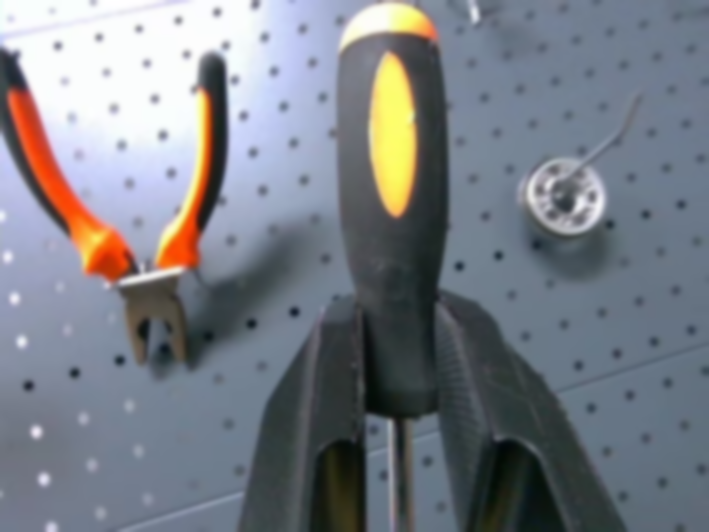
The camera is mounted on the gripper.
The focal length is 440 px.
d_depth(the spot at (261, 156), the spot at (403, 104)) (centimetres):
18
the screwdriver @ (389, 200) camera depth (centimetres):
9
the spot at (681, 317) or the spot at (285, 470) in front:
spot at (285, 470)
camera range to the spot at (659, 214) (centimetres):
27
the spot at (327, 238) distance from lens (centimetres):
26
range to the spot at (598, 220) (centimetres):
25
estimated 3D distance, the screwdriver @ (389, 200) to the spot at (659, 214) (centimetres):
26
